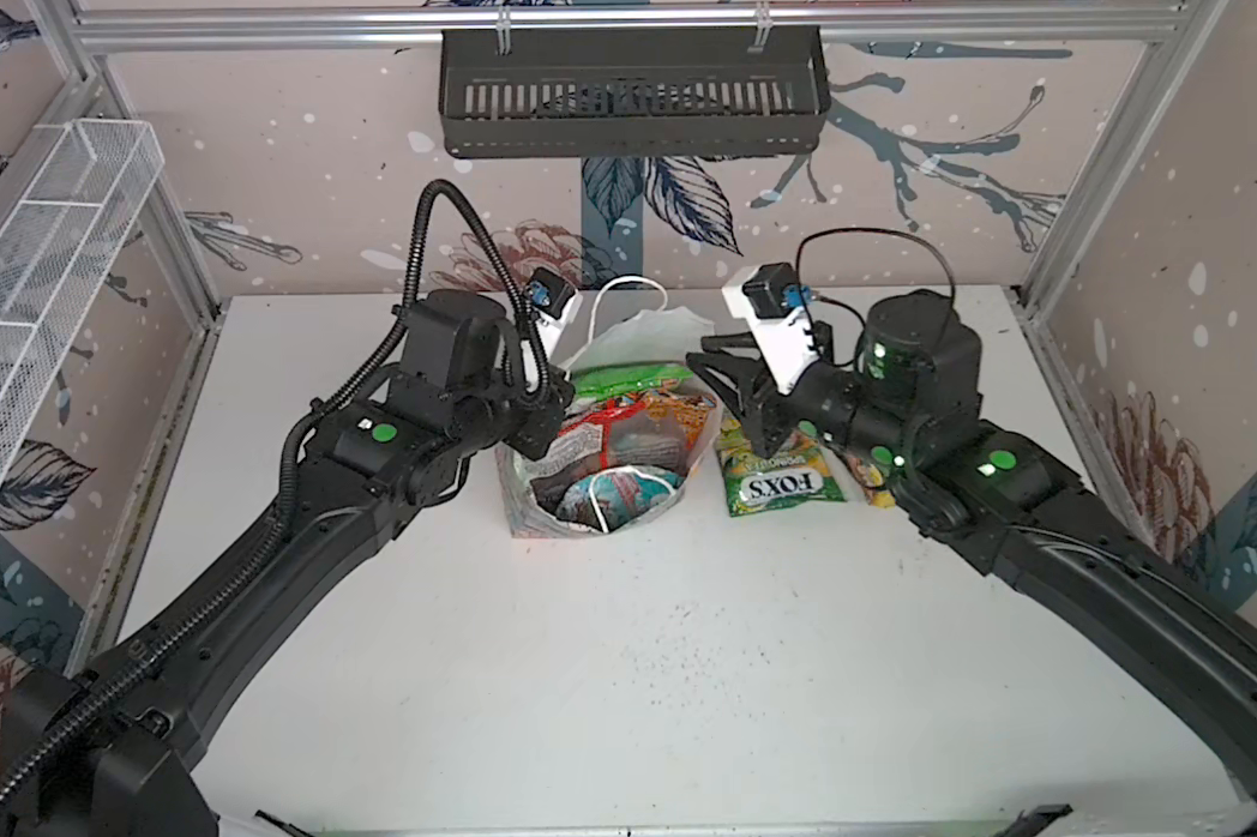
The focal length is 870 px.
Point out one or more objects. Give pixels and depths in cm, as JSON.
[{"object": "black corrugated cable conduit", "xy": [397, 323], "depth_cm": 60.0}]
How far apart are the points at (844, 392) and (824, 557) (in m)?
0.41
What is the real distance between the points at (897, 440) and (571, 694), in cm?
45.5
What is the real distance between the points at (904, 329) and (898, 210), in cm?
68.7
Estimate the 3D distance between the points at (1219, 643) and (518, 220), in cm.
91.1
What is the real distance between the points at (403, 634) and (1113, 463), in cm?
89.9
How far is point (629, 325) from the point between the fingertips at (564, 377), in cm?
8.0
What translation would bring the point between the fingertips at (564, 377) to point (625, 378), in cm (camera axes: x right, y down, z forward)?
5.9, 0.1, 5.7
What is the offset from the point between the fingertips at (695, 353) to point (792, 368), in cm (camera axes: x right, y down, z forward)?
6.0, 1.4, -8.7
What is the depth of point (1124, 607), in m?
0.48
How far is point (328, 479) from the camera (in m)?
0.54
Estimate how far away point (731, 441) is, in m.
1.05
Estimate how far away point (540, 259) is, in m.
1.23
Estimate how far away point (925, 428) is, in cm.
55.4
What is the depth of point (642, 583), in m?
0.96
